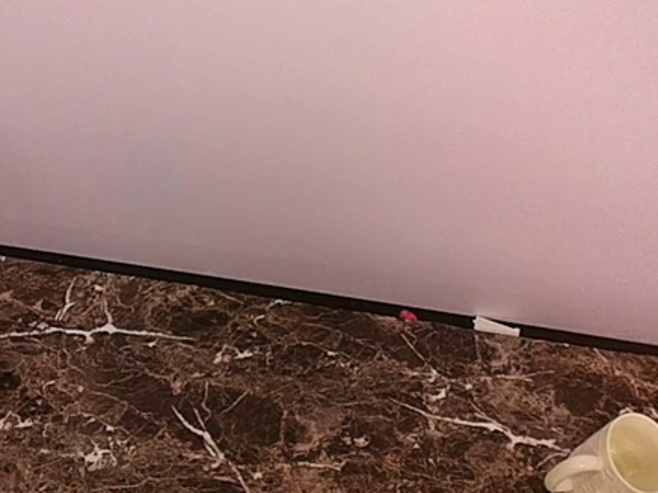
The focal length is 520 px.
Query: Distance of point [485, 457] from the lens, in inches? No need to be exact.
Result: Approx. 19 inches.
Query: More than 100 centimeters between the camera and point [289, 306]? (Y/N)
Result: N.
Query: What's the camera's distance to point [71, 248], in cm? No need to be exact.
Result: Approx. 64 centimeters.
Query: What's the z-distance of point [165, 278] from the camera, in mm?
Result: Approx. 616 millimeters.
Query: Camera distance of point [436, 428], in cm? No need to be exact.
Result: Approx. 51 centimeters.
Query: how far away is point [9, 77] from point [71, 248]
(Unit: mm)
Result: Approx. 254 millimeters.
